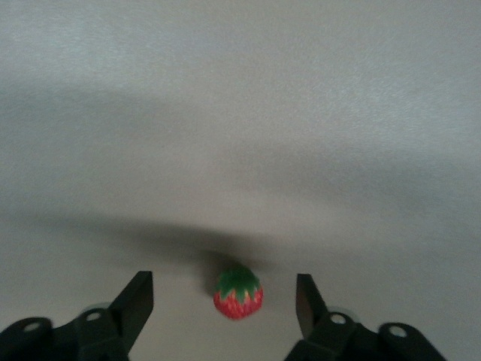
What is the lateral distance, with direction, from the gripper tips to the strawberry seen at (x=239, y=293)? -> Should be 0.3 in to the right.
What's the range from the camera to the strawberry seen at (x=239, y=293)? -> Close to 6.7 in.
